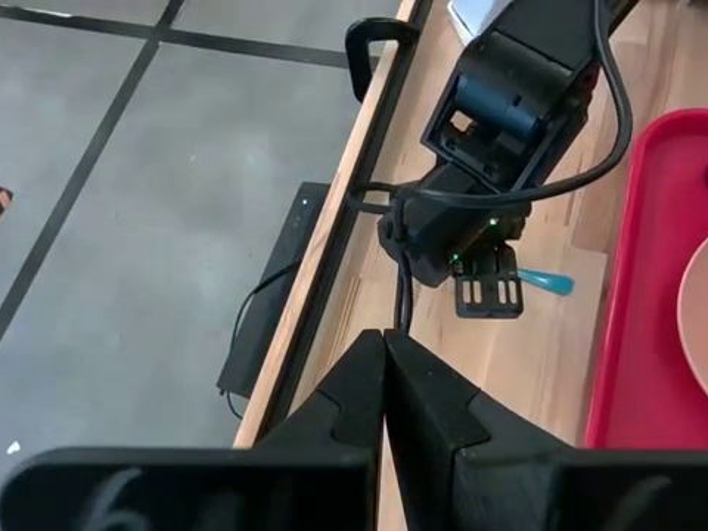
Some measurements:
Seen from the camera, the point at (9, 213) lies at a depth of 1.76 m.
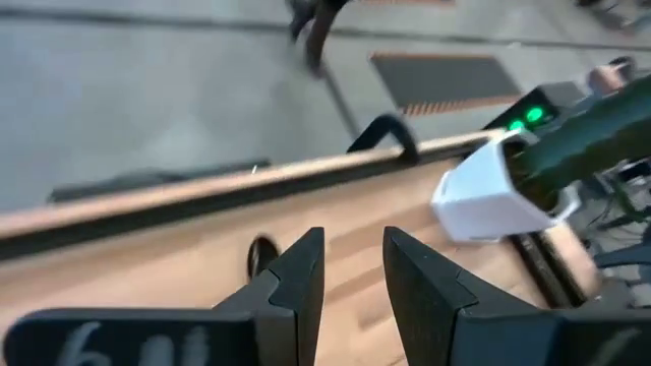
Seen from the camera, the point at (395, 26) lies at a depth of 2.45 m.
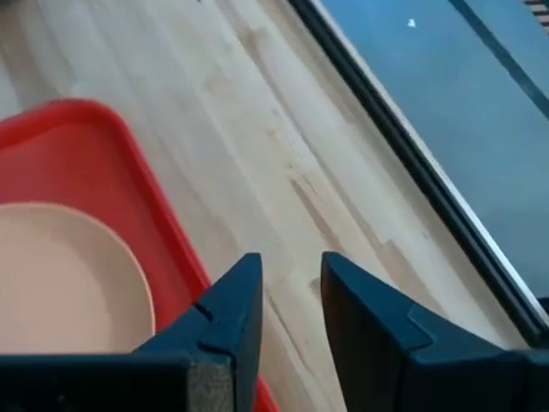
Seen from the camera, the point at (458, 310) lies at a depth of 0.47 m.
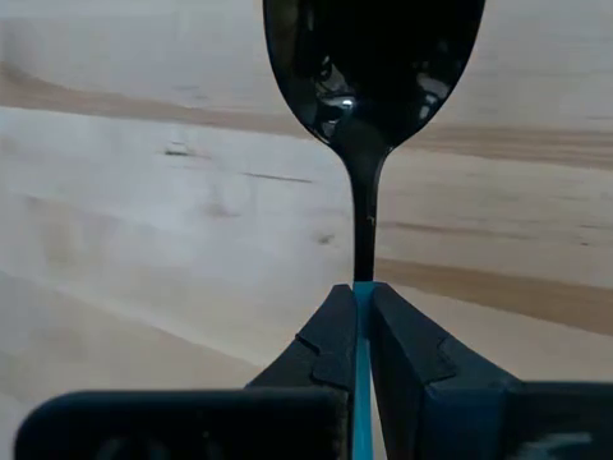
Seen from the camera, the point at (549, 298) lies at a depth of 0.12 m.
